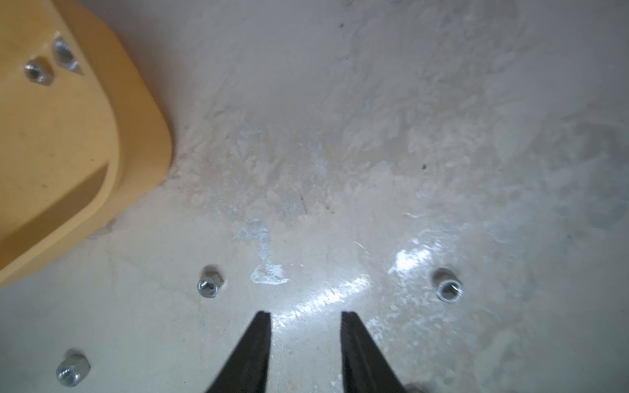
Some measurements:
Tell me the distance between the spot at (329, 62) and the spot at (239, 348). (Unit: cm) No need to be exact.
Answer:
~18 cm
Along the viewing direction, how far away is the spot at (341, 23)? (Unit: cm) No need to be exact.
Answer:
~17 cm
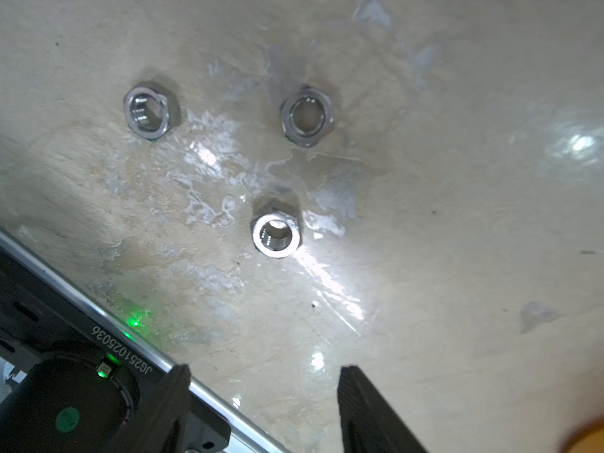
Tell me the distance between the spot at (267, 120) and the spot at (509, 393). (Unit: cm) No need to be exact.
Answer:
~19 cm
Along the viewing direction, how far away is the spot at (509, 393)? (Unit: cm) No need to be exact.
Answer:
~16 cm
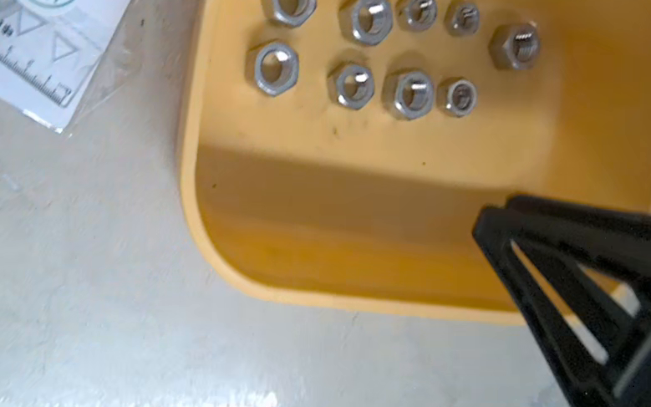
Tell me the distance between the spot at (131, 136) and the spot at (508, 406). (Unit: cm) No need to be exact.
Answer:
~28 cm
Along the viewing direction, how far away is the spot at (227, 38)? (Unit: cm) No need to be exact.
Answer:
~27 cm
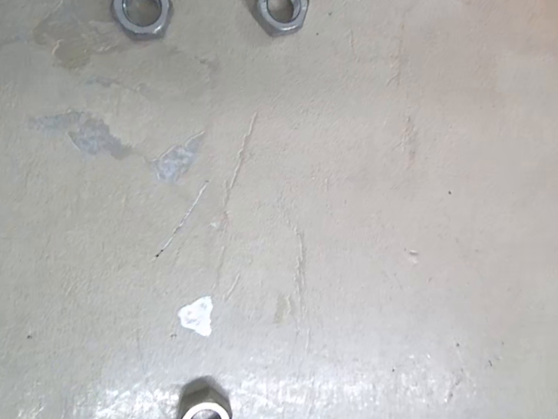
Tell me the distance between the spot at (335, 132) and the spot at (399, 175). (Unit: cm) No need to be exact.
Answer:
~4 cm
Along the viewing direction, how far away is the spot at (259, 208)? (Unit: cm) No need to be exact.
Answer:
~25 cm
